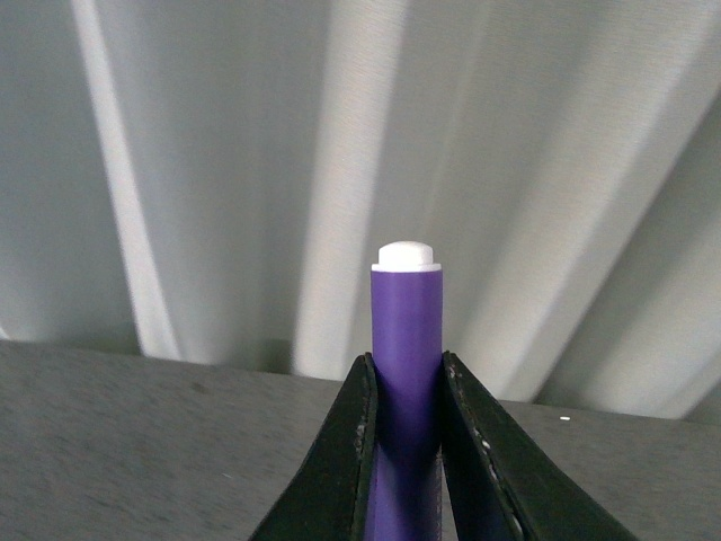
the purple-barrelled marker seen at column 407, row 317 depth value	9 cm
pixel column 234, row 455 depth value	35 cm
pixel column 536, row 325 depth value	37 cm
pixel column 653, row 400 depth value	43 cm
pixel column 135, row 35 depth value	24 cm
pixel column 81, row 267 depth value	39 cm
